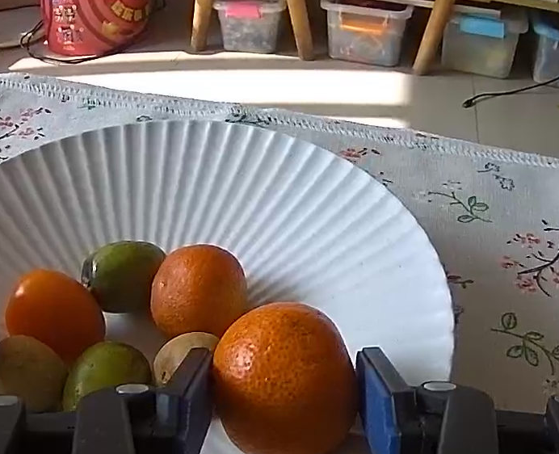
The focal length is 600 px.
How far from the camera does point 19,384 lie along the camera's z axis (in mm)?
173

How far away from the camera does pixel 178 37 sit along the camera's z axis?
3.979 feet

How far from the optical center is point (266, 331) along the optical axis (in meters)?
0.127

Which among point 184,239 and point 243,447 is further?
point 184,239

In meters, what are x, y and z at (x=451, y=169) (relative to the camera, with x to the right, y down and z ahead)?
(0.092, -0.031, 0.314)

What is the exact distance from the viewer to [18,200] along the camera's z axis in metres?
0.241

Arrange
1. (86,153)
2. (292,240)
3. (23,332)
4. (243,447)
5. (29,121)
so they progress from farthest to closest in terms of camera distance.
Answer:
(29,121), (86,153), (292,240), (23,332), (243,447)

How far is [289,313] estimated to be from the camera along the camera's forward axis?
0.432 feet

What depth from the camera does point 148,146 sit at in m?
0.262

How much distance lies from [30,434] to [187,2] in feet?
4.224

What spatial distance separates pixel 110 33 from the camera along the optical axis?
1.169 metres

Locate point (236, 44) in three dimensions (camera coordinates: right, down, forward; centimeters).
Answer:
(-8.7, -36.3, 116.3)

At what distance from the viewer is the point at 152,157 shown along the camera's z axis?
0.261m

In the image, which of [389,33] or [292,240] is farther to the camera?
[389,33]

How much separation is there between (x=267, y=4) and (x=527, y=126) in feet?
1.752

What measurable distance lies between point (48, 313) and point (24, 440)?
116 mm

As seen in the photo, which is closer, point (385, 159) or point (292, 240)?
point (292, 240)

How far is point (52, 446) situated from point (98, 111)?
291 millimetres

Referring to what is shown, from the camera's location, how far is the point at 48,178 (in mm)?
250

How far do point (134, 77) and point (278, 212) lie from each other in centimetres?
95.0

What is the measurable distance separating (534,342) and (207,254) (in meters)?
0.135

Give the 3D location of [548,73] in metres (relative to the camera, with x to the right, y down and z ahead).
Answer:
(0.525, -0.298, 1.064)

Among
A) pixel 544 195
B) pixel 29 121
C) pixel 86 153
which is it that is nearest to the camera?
pixel 86 153
